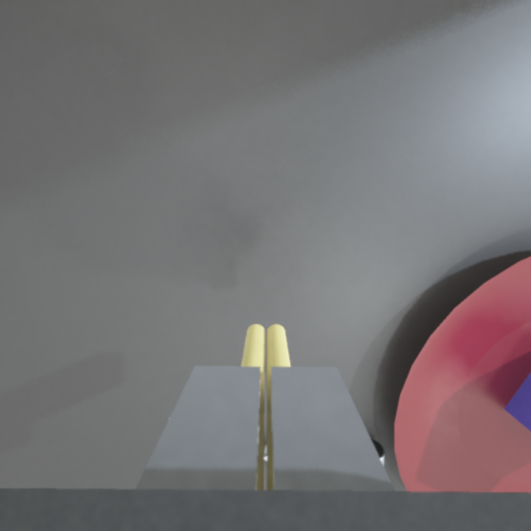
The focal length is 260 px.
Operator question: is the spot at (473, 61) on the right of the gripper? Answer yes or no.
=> Yes
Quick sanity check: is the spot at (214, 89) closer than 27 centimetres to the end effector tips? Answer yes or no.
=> Yes
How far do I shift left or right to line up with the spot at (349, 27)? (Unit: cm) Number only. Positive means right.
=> 4.6
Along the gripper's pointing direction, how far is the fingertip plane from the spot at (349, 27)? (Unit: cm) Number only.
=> 5.9
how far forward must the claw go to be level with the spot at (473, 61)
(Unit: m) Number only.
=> 0.059
